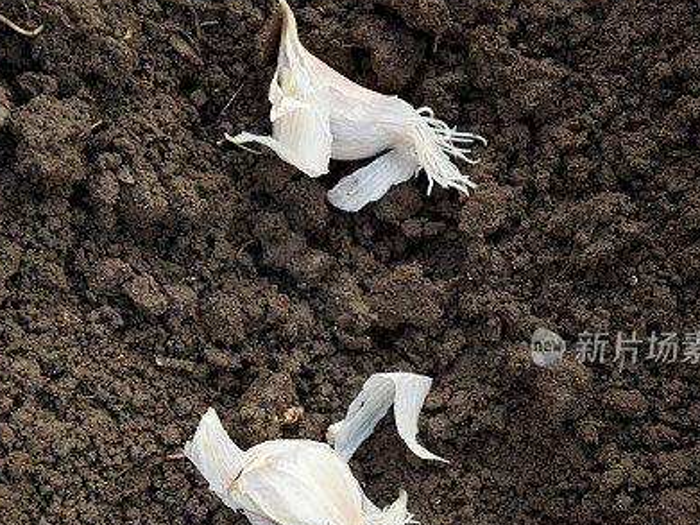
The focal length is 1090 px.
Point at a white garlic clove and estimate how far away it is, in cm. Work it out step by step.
Location: (353, 129)
Edge pixels: (271, 86), (471, 187)
Size in pixels = sqrt((471 - 271)^2 + (187 - 86)^2) = 224 px
Actual size ≈ 3.9 cm
Distance = focal length * actual size / size in pixels = 1090 * 3.9 / 224 = 19.0 cm
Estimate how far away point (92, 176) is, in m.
0.179
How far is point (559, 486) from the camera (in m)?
0.182
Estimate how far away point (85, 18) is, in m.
0.174
